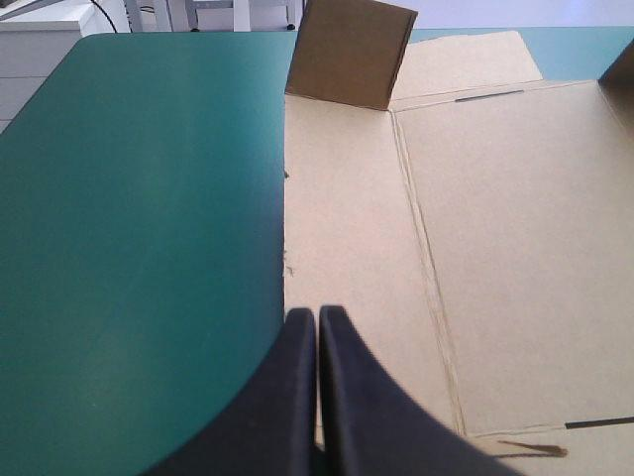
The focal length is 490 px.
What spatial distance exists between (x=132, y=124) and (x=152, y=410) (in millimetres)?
334

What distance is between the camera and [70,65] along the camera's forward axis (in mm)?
635

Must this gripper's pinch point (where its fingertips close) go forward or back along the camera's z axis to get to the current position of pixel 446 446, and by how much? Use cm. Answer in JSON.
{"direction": "back", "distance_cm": 5.6}

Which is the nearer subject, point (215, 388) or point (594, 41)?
point (215, 388)

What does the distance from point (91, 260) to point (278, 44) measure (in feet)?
1.419

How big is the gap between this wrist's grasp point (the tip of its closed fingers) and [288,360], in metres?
0.031

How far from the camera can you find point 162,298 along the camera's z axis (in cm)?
34.8

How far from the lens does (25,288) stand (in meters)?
0.356

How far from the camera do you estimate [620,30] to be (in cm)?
72.2

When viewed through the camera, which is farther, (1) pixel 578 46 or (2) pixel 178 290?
(1) pixel 578 46

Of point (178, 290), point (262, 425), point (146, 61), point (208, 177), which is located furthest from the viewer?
point (146, 61)

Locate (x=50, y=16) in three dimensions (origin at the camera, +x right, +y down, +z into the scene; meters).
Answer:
(-0.655, -0.491, 1.233)

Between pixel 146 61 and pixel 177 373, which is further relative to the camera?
pixel 146 61

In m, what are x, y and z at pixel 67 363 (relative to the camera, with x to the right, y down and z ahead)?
(-0.153, 0.094, 0.310)

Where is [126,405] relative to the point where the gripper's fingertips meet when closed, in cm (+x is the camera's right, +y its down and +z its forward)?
(-11.1, 8.1, 16.9)

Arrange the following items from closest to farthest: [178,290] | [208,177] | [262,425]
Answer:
1. [262,425]
2. [178,290]
3. [208,177]

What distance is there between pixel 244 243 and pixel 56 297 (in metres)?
0.137

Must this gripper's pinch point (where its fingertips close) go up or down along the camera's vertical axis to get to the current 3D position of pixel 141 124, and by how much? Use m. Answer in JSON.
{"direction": "up", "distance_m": 0.127}

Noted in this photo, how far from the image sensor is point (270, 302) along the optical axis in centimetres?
34.5

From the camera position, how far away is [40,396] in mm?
293

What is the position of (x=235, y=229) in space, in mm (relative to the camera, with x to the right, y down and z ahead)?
(-64, 13, 402)

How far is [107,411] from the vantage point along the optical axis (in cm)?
28.7

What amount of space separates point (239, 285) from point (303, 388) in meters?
0.281

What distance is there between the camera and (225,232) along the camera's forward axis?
40.0cm

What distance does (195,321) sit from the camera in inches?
13.12

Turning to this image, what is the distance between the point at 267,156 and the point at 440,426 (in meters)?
0.427

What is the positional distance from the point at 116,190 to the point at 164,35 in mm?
362
